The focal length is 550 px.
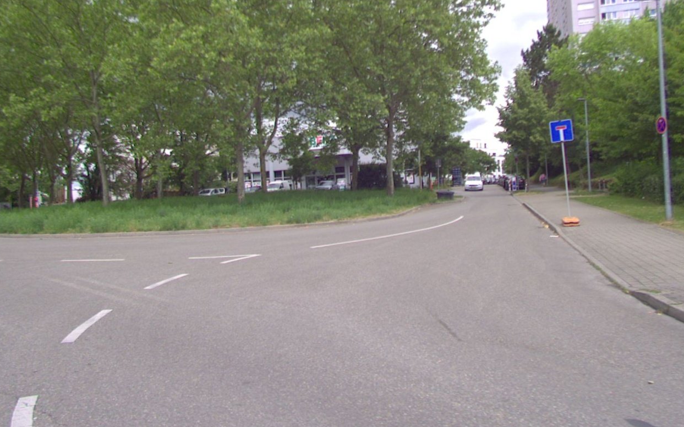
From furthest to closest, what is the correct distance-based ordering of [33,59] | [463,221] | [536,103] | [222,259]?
[536,103] > [33,59] > [463,221] > [222,259]

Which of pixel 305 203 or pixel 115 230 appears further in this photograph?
pixel 305 203

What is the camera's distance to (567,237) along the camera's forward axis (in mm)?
14445

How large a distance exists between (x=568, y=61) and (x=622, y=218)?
29.6m

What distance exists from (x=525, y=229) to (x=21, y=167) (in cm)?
6008

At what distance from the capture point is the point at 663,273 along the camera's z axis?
8.60 metres

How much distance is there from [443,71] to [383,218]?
375 inches

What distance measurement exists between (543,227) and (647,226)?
3.53 metres

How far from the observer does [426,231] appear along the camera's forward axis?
17.6 metres

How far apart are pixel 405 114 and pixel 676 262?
111 ft

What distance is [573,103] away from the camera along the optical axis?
146 feet

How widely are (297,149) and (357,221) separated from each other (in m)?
27.2

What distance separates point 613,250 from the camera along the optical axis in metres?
11.3

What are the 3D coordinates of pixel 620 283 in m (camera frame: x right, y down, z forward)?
(4.05, 0.98, 8.10)

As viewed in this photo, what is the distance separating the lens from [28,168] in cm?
5374

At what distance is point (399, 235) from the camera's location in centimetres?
1666

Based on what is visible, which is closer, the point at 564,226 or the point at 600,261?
the point at 600,261

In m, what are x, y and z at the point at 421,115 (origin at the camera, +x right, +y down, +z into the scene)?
(5.25, -6.31, 35.93)

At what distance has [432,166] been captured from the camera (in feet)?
170

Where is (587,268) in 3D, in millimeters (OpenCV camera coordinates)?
(4311, 929, 9784)

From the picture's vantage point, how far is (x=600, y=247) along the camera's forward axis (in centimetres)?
1184

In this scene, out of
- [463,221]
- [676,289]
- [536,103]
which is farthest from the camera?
[536,103]

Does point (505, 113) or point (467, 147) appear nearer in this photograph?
point (505, 113)
